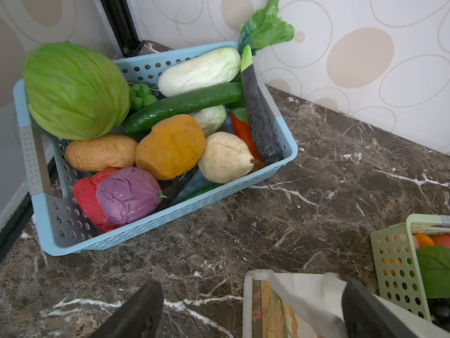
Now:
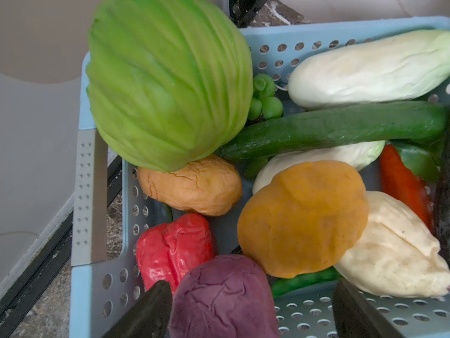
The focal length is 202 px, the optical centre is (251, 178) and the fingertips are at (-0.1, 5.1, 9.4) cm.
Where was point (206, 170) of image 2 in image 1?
[112, 139]
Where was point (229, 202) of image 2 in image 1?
[131, 155]
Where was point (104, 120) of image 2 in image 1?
[39, 108]
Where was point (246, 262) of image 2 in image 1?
[140, 169]
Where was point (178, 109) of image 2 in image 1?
[81, 95]
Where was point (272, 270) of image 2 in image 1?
[158, 173]
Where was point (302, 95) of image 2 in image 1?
[166, 91]
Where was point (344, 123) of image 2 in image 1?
[187, 98]
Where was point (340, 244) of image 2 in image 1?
[186, 148]
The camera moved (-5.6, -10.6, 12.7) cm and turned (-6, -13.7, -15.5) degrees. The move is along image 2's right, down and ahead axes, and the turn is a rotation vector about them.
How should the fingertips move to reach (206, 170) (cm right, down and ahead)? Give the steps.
Same point in image 1: (112, 139)
Lens distortion: small
Corrected for the turn = (112, 139) rotated by (6, 13.7, 15.5) degrees = (187, 96)
Disparity in y = 96 − 170 = -74 px
Pixels from centre = 96 − 178 = -82 px
Depth = (focal length × move down − pixels from centre × move ahead) / disparity = (202 × (-10.6) − (-82) × 12.7) / (-74) = (-2141.2 − (-1041.4)) / (-74) = -1099.8 / (-74) = 14.9 cm
Right of the camera = (x − centre x) × depth / focal length = (206 − 251) × 14.9 / 202 = -3.3 cm
Down from the camera = (y − centre y) × depth / focal length = (170 − 178) × 14.9 / 202 = -0.6 cm
Offset = (right, down, depth) − fingertips = (-3.3, -0.6, 14.9) − (-0.1, 5.1, 9.4) = (-3.2, -5.7, 5.5) cm
Between the fingers? no
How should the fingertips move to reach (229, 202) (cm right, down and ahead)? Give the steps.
Same point in image 1: (131, 155)
Lens distortion: small
Corrected for the turn = (131, 155) rotated by (6, 13.7, 15.5) degrees = (199, 114)
Disparity in y = 114 − 202 = -88 px
Pixels from centre = 114 − 178 = -64 px
Depth = (focal length × move down − pixels from centre × move ahead) / disparity = (202 × (-10.6) − (-64) × 12.7) / (-88) = (-2141.2 − (-812.8)) / (-88) = -1328.4 / (-88) = 15.1 cm
Right of the camera = (x − centre x) × depth / focal length = (229 − 251) × 15.1 / 202 = -1.6 cm
Down from the camera = (y − centre y) × depth / focal length = (202 − 178) × 15.1 / 202 = 1.8 cm
Offset = (right, down, depth) − fingertips = (-1.6, 1.8, 15.1) − (-0.1, 5.1, 9.4) = (-1.5, -3.3, 5.7) cm
Between the fingers? no
